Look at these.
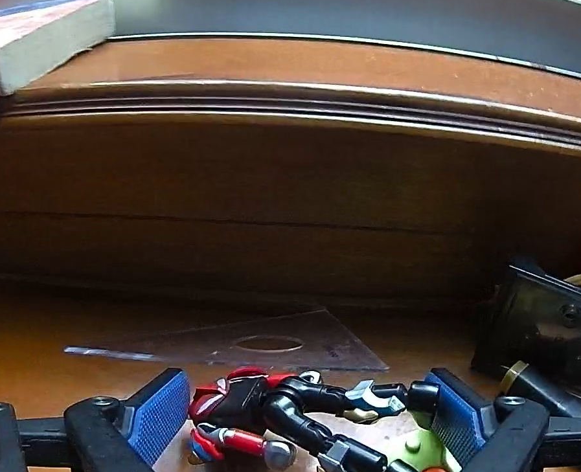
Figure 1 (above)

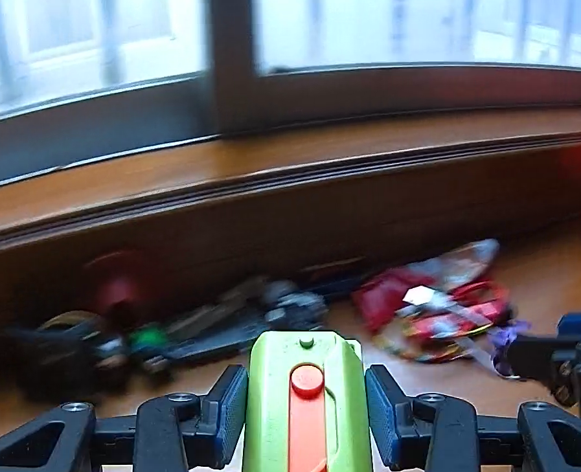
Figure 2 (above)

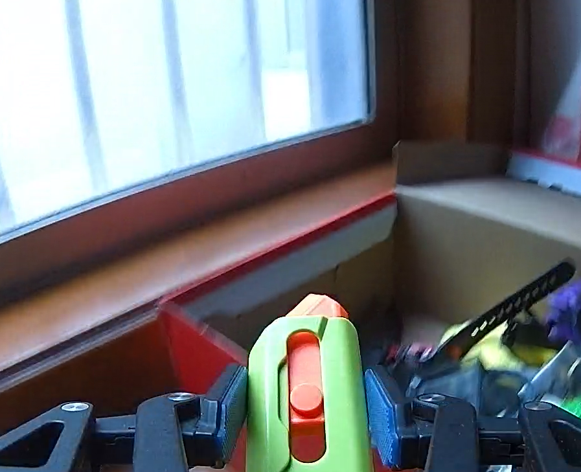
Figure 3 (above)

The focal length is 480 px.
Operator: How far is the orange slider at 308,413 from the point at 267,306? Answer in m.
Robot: approx 0.220 m
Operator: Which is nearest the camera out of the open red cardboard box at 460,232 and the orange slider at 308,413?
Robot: The orange slider is closer.
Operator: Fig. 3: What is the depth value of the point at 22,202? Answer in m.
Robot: It's about 0.474 m away.
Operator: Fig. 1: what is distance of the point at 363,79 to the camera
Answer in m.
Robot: Around 0.189 m.
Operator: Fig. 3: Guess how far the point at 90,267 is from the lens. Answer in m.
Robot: About 0.389 m from the camera.
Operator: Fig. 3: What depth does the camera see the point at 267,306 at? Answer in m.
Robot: I'd say 0.349 m.
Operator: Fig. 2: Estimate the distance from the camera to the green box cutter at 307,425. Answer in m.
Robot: That's 0.123 m.
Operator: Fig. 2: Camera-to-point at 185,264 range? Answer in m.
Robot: It's about 0.327 m away.
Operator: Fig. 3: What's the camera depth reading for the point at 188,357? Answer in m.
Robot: 0.278 m from the camera.
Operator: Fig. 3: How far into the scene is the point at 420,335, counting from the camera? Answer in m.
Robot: That's 0.416 m.
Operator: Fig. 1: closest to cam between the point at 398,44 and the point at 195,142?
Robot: That would be the point at 195,142.
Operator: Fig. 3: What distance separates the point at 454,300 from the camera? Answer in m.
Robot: Depth: 0.413 m.
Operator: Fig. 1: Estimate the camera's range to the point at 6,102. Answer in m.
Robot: That's 0.180 m.
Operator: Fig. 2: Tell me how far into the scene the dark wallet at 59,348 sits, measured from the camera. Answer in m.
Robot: It's 0.265 m away.
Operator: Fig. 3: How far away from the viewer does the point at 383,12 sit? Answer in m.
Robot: I'd estimate 0.524 m.
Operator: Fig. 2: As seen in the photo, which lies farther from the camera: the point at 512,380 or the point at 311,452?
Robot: I'd go with the point at 512,380.
